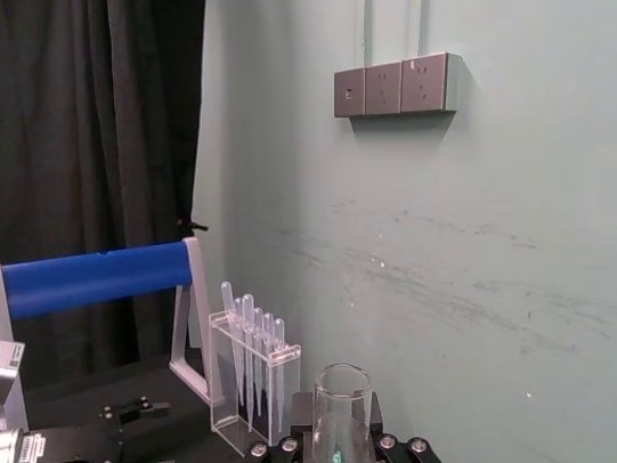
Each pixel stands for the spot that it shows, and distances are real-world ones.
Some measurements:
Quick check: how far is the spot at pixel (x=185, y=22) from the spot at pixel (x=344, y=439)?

129.4 centimeters

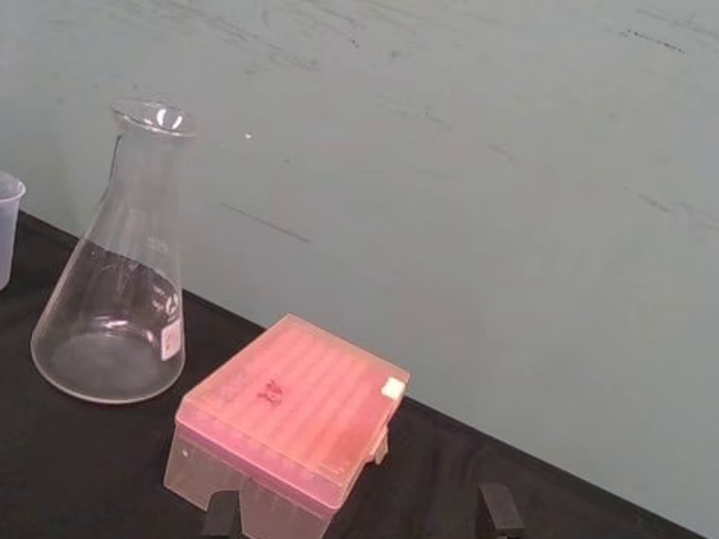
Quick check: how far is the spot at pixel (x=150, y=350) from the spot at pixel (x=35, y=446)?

7.2 centimeters

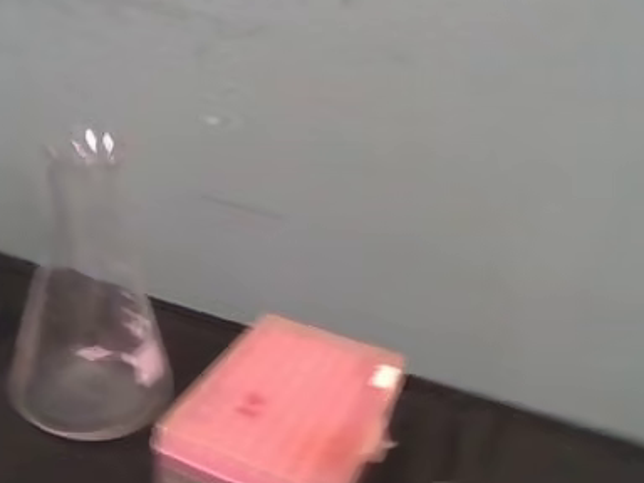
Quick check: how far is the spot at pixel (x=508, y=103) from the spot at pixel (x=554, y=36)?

6.3 centimeters

